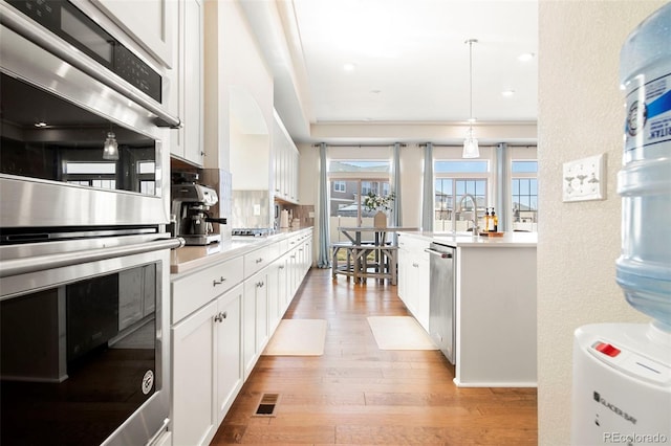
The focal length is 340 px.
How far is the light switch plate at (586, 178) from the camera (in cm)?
92.4
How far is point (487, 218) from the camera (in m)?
3.143
